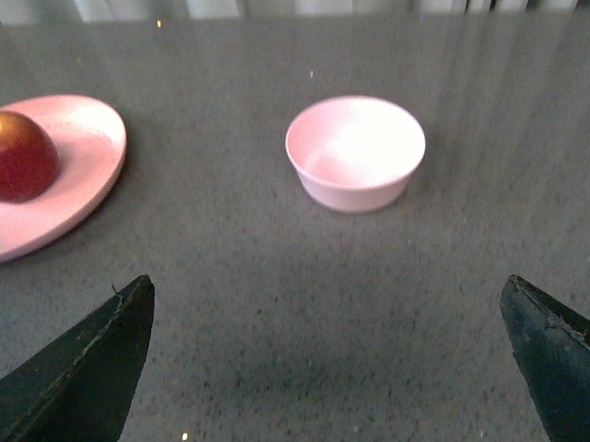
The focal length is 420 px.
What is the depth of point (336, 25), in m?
0.612
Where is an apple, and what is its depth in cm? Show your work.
Pixel: (7, 161)
Opposite edges: (6, 110), (6, 201)
Apparent size = 201 - 110 = 91 px
True size ≈ 8.3 cm
Distance = focal length · true size / apparent size = 420 · 8.3 / 91 = 38.3 cm
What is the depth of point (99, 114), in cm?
46.5
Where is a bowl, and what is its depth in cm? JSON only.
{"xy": [354, 148], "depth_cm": 42.2}
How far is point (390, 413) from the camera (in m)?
0.253
